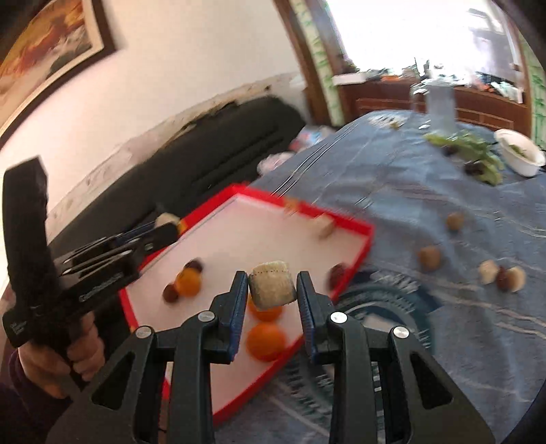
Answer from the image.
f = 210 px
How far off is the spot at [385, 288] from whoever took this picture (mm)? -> Roughly 175 mm
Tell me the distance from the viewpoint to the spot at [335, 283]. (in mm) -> Roughly 187 mm
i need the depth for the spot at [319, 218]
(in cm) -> Roughly 24.2 cm
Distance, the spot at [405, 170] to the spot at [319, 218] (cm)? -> Roughly 20.0 cm
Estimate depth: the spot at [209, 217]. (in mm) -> Roughly 352 mm
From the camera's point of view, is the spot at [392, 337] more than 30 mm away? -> Yep
